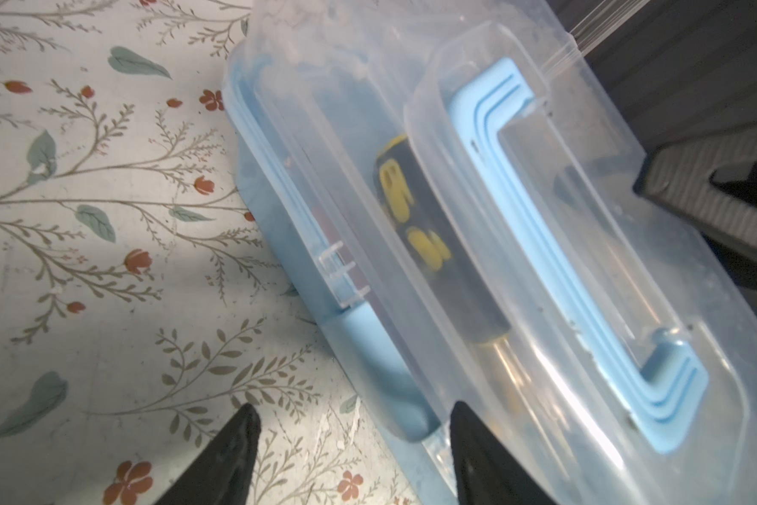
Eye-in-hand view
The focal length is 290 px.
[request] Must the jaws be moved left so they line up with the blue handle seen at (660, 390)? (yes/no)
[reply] No.
